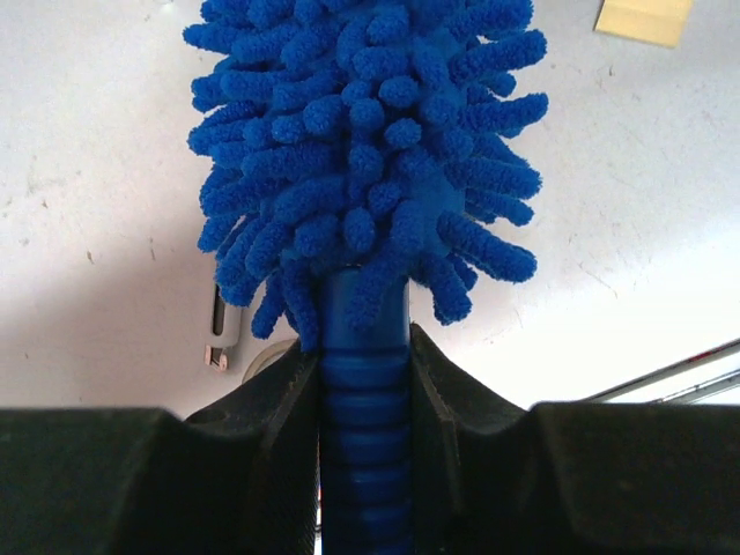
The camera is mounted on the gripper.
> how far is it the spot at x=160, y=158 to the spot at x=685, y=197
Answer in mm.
roughly 370 millimeters
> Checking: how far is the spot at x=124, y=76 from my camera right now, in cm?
roughly 36.2 centimeters
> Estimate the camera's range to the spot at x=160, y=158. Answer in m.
roughly 0.352 meters
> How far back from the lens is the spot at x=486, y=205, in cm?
roughly 12.0 centimeters
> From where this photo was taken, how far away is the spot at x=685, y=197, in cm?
roughly 28.2 centimeters
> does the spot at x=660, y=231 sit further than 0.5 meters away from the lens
no
